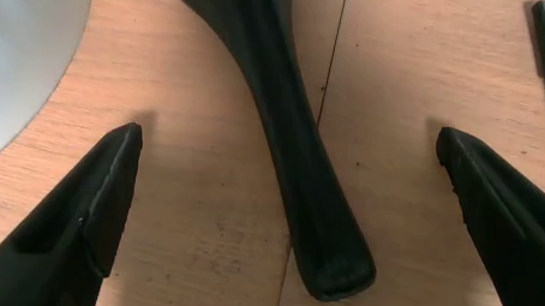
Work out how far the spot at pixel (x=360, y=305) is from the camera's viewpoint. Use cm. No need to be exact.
The spot at pixel (x=360, y=305) appears at a camera distance of 12 cm.

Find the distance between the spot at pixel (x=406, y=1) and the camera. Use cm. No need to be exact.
Looking through the camera, the spot at pixel (x=406, y=1) is about 16 cm away.

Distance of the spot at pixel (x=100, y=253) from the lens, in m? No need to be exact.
The camera sees the spot at pixel (x=100, y=253) at a depth of 0.09 m.

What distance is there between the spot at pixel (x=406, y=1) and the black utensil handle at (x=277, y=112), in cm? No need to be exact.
The distance separating the spot at pixel (x=406, y=1) and the black utensil handle at (x=277, y=112) is roughly 8 cm.

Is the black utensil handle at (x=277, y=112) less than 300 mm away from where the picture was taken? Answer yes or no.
Yes

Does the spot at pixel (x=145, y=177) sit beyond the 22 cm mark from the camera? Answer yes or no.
No

